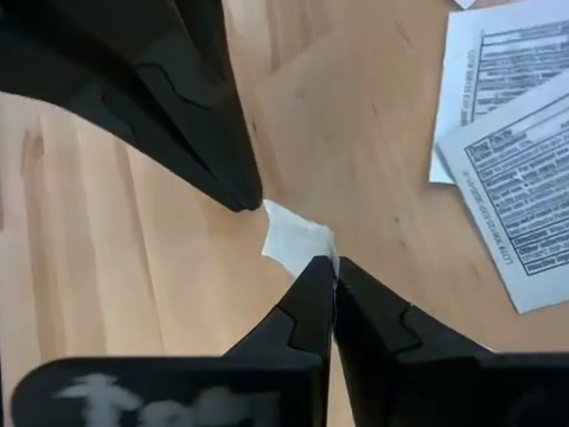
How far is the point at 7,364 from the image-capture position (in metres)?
0.275

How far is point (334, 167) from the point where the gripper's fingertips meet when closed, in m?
0.039

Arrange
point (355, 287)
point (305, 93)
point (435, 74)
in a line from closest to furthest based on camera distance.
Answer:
1. point (355, 287)
2. point (435, 74)
3. point (305, 93)

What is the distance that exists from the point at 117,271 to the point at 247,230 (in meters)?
0.092

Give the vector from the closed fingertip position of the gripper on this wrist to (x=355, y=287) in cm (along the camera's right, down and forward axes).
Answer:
(0.1, -0.1, -2.2)

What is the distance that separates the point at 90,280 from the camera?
21.8 cm

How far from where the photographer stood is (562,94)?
0.090 m

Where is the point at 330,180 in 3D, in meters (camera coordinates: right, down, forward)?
(0.015, -0.011, 0.129)

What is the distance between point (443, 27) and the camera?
110 mm

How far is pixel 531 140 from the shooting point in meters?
0.093

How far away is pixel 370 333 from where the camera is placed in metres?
0.074

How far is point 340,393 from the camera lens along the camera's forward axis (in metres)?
0.121

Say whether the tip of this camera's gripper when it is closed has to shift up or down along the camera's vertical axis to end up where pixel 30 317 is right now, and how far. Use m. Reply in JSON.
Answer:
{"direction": "down", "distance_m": 0.050}

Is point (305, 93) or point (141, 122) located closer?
point (141, 122)

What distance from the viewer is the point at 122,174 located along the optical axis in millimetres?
207

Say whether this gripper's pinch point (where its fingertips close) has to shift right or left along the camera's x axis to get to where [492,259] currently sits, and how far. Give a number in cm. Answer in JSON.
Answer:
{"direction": "right", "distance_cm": 3.8}

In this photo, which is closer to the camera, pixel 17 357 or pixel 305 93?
pixel 305 93

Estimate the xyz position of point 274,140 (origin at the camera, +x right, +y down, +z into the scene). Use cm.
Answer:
(-0.4, -2.7, 14.5)

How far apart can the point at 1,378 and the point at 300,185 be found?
0.279m

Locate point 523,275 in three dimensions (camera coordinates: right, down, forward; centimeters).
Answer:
(5.9, 1.5, 9.2)

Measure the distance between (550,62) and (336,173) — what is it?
0.066m

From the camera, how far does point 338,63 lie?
13.1 cm

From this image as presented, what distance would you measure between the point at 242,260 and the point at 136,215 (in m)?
0.076

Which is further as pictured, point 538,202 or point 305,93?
point 305,93

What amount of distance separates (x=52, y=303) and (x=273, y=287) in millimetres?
175

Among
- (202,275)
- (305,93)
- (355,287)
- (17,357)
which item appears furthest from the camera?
(17,357)

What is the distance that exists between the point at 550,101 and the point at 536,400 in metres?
0.083
